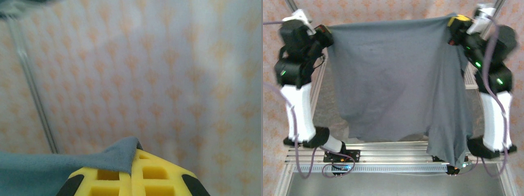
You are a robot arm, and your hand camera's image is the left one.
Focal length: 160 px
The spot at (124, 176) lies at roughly 6.3 centimeters from the camera.
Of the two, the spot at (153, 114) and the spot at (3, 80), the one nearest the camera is the spot at (153, 114).
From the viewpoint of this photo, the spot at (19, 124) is 77.6 centimeters away.
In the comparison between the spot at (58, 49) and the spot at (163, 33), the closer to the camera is the spot at (163, 33).
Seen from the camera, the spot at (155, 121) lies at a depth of 61.1 centimeters.
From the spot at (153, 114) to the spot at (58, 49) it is 50.4 centimeters.
